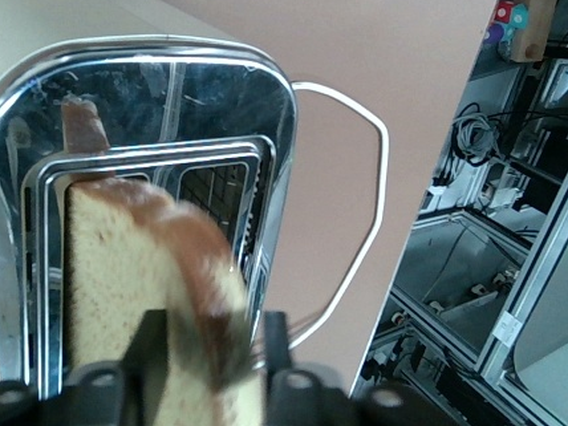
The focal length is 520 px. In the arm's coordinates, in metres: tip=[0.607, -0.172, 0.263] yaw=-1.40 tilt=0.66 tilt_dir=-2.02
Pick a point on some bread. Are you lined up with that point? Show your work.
Bread: at (145, 251)
Going straight down, the gripper lands at: (219, 341)
Offset right in the image ≈ -0.011 m
Offset up in the image ≈ 0.022 m
Image right, in the arm's axes = (cos(yaw), sin(yaw)) = (cos(-1.40), sin(-1.40)) = (0.170, -0.985)
Image up, in the arm's axes = (-sin(yaw), cos(yaw)) = (0.985, 0.170)
Move = offset right × image right + offset up × image up = -0.011 × (0.170, -0.985) + 0.022 × (0.985, 0.170) = (0.020, 0.015) m
Target = tip + move = (0.607, -0.172) + (0.020, 0.015) = (0.627, -0.157) m
Length of the move = √(0.020² + 0.015²) = 0.025 m
Lined up (within 0.02 m)? 0.025 ≥ 0.02, so no
